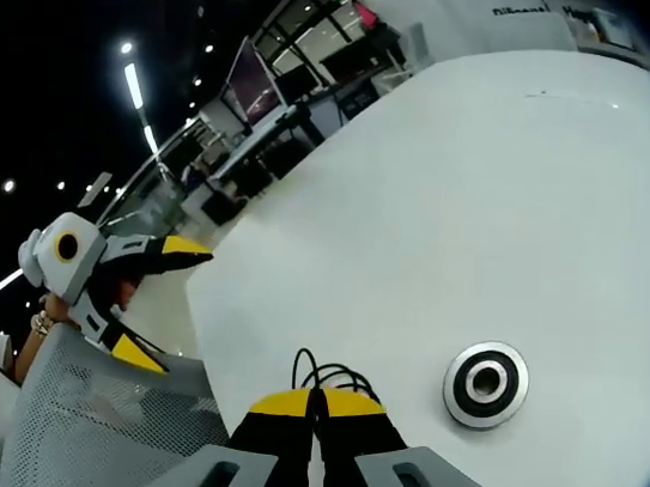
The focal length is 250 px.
1. How far does the surface at (447, 403) sit from the surface at (389, 324)?
[A] 1.0 inches
[B] 1.7 inches
[C] 2.9 inches
[C]
2. what is distance of the surface at (490, 293) to the camera
[A] 8.4 inches
[B] 5.1 inches
[C] 3.1 inches
[D] 1.9 inches
[B]
3. Is the surface at (254, 117) less than 10 inches from the camera?
[A] No
[B] Yes
[A]
4. Along the viewing direction, how far away is the surface at (447, 403)?
[A] 1.8 inches
[B] 3.4 inches
[B]
5. Range to the surface at (134, 145)?
[A] 75.8 inches
[B] 41.7 inches
[C] 138.1 inches
[C]
